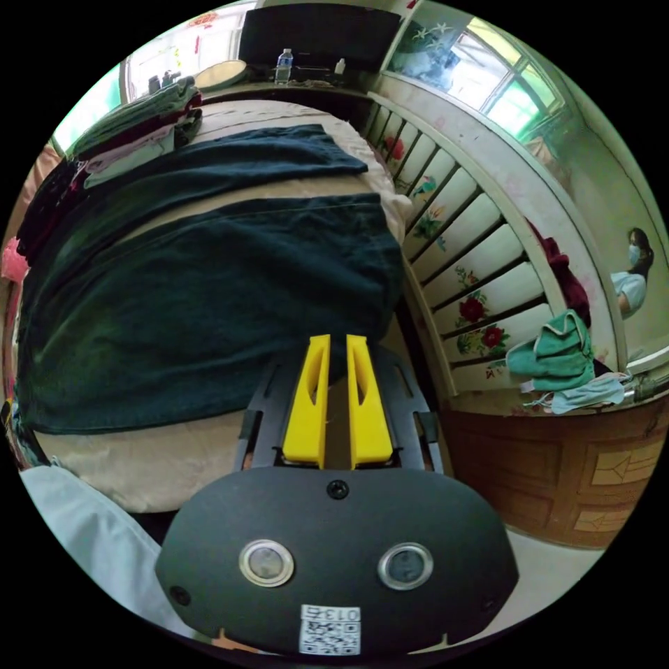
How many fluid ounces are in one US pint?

16 fluid ounces

The spot at pixel (398, 167) or the spot at pixel (494, 400), which one's closer?

the spot at pixel (494, 400)

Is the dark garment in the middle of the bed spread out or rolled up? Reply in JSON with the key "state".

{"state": "spread out"}

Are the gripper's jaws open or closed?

Slightly open

The spot at pixel (160, 329) — depth?

7.1in

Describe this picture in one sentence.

A fisheye view from a gripper with yellow fingers shows dark trousers laid out on a bed, beside a slatted board painted with flowers and a mirror reflecting a person in a face mask.

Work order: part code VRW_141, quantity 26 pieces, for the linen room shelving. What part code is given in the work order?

The part code in the work order is VRW_141.

Pick the nearer of the painted footboard seen at (481, 278) and the spot at pixel (339, 297).

the spot at pixel (339, 297)

